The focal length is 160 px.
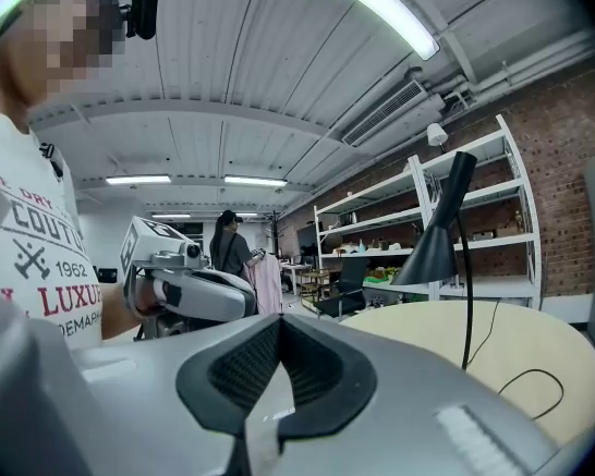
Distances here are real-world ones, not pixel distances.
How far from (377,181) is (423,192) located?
135.3 centimetres

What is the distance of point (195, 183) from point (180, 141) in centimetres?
126.3

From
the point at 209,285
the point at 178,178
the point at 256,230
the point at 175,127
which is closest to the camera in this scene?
the point at 209,285

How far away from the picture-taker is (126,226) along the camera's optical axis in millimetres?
3204

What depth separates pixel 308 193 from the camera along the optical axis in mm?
4462

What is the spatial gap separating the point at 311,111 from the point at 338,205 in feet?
4.889

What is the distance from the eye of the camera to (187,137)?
1.920 m

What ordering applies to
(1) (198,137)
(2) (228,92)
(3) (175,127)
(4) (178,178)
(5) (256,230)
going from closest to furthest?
(2) (228,92)
(3) (175,127)
(1) (198,137)
(4) (178,178)
(5) (256,230)

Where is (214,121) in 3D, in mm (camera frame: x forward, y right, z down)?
(1760, -1090, -1578)

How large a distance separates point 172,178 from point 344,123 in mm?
3481

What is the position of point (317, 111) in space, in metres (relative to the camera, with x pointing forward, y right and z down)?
(1.862, 0.298, -1.666)

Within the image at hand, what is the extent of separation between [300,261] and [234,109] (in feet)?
13.209

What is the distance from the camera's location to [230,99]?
4.816 ft

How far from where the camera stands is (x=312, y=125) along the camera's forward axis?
204.6 centimetres

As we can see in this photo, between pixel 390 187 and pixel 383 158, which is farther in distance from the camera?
pixel 383 158

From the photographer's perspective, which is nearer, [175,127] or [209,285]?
[209,285]

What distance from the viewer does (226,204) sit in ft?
16.052

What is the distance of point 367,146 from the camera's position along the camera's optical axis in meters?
2.204

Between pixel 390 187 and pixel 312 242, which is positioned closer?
pixel 390 187

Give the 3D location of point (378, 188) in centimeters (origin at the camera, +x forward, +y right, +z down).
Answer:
(202.3, 107.1, -63.4)

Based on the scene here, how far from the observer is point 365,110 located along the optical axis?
182.9 cm

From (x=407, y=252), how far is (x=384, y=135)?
5.169 feet

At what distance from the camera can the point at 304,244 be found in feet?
13.755
